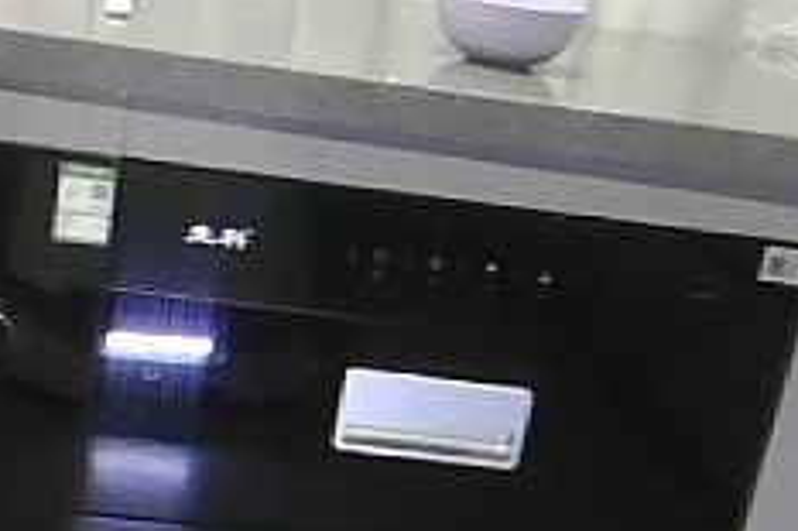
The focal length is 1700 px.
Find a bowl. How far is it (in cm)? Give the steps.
Position in the image: (498, 25)
Edges: (440, 16), (568, 37)
Size in pixels = sqrt((568 - 440)**2 + (37 - 16)**2) = 130 px
Real size ~ 10.9 cm
Distance = focal length * real size / size in pixels = 1700 * 10.9 / 130 = 142.5 cm
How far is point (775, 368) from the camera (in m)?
1.447
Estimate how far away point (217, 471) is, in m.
1.443
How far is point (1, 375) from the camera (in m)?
1.395
